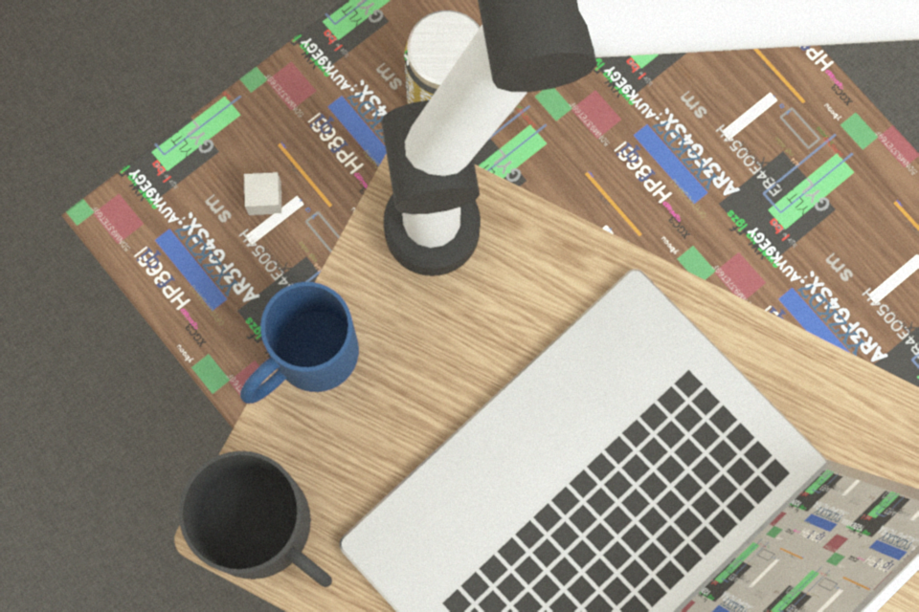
**Can you estimate how wide the cube at (262, 193) actually is? I need it in m. Digits only.**
0.03

**Could you tell me whether the mug at (247, 517) would fit into a gap 0.045 m wide?**
No

**So how far away from us is the laptop at (636, 490) in this picture? I need it in m. Digits only.**
1.28

